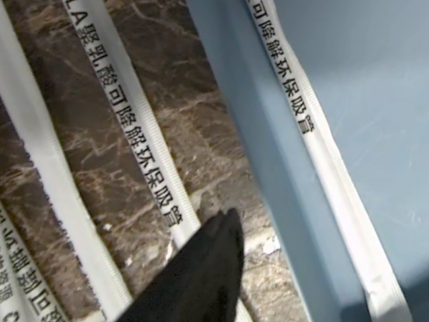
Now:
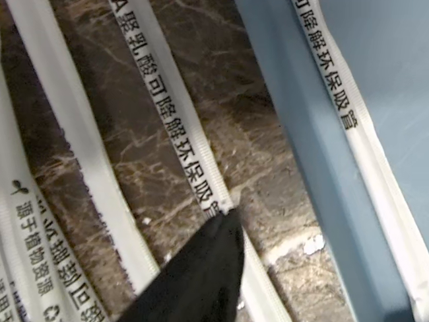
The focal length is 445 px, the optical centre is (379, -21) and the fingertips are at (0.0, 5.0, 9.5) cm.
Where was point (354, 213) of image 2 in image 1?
[311, 212]
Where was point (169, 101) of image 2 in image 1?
[130, 110]
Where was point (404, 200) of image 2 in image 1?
[360, 199]
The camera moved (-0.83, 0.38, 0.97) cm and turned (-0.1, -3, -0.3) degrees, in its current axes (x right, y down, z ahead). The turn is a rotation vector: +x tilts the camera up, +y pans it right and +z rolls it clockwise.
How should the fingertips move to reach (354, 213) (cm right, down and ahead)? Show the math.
Match in image 1: (311, 212)
Lens distortion: small
Corrected for the turn = (311, 212) rotated by (0.1, 3, 0.3) degrees = (334, 209)
Shift in x = 334 - 354 = -20 px
Pixels from centre = 334 - 379 = -45 px
Depth = (focal length * move right - pixels from centre * move ahead) / shift = (445 * (-0.83) - (-45) * 0.97) / (-20) = (-369.35 - (-43.65)) / (-20) = -325.7 / (-20) = 16.3 cm
Right of the camera ~ -0.9 cm
Down from the camera ~ 8.0 cm
From the fingertips = (right, down, depth) - fingertips = (-0.9, 8.0, 16.3) - (0.0, 5.0, 9.5) = (-0.9, 3.0, 6.8) cm
Between the fingers? no
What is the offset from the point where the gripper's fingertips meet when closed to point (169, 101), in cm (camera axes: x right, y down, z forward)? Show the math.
Match in image 1: (130, 110)
Lens distortion: small
Corrected for the turn = (130, 110) rotated by (0.1, 3, 0.3) degrees = (159, 104)
Shift in x = 159 - 169 = -10 px
Pixels from centre = 159 - 379 = -220 px
Depth = (focal length * move right - pixels from centre * move ahead) / shift = (445 * (-0.83) - (-220) * 0.97) / (-10) = (-369.35 - (-213.4)) / (-10) = -155.95 / (-10) = 15.6 cm
Right of the camera ~ -7.3 cm
Down from the camera ~ 4.0 cm
From the fingertips = (right, down, depth) - fingertips = (-7.3, 4.0, 15.6) - (0.0, 5.0, 9.5) = (-7.3, -1.0, 6.1) cm
Between the fingers? no
